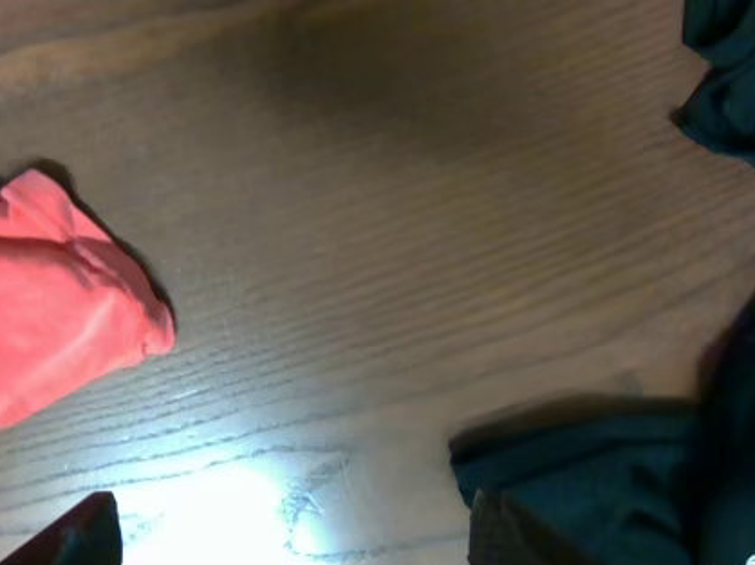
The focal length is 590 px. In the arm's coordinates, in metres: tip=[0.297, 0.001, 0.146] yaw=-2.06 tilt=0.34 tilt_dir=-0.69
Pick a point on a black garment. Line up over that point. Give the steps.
Black garment: at (743, 499)
Spot straight below the gripper: (266, 368)
Offset right in the image ≈ 0.195 m
Offset up in the image ≈ -0.050 m
Image right, in the arm's axes = (cos(yaw), sin(yaw)) = (cos(-2.06), sin(-2.06)) = (-0.470, -0.883)
Image up, in the arm's axes = (-sin(yaw), cos(yaw)) = (0.883, -0.470)
Move = offset right * image right + offset up * image up = 0.195 * (-0.470, -0.883) + (-0.050) * (0.883, -0.470) = (-0.136, -0.149) m
New position = tip + move = (0.297, 0.001) + (-0.136, -0.149) = (0.161, -0.148) m
Length of the move = sqrt((-0.136)^2 + (-0.149)^2) = 0.202 m
Lined up to begin with (within 0.02 m)? 0.202 >= 0.02, so no
